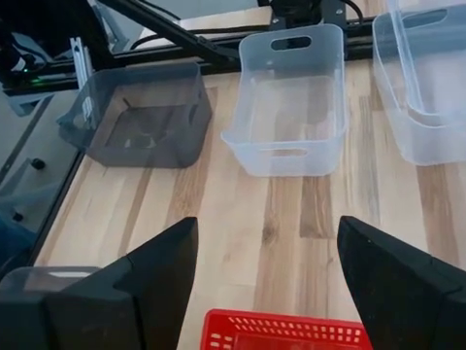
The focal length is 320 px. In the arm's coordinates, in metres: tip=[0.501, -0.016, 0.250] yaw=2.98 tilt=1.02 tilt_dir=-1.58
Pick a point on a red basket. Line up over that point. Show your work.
Red basket: at (237, 330)
Spot straight below the gripper: (312, 347)
Offset right in the picture ≈ -0.070 m
Offset up in the picture ≈ 0.015 m
Picture right, in the arm's axes = (cos(yaw), sin(yaw)) = (cos(2.98), sin(2.98)) = (-0.987, 0.161)
Picture up, in the arm's axes = (-sin(yaw), cos(yaw)) = (-0.161, -0.987)
Move = offset right × picture right + offset up × picture up = -0.070 × (-0.987, 0.161) + 0.015 × (-0.161, -0.987) = (0.067, -0.026) m
New position = tip + move = (0.501, -0.016) + (0.067, -0.026) = (0.568, -0.042) m
Length of the move = √(0.067² + (-0.026)²) = 0.072 m
Already lined up (within 0.02 m)? 0.072 ≥ 0.02, so no
